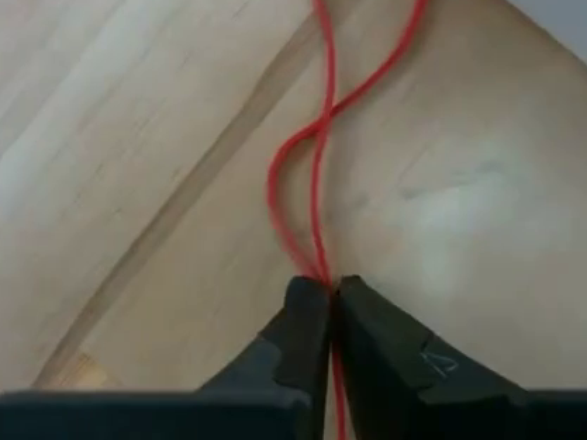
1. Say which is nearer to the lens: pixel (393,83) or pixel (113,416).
Pixel (113,416).
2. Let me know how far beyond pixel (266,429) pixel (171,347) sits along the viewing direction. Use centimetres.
7.1 centimeters.
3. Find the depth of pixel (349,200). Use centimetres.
10.3 centimeters.
